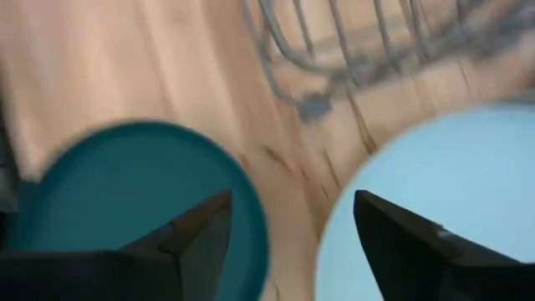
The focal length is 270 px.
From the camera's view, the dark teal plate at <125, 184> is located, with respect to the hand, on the left.
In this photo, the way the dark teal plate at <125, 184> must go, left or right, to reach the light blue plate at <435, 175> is right.
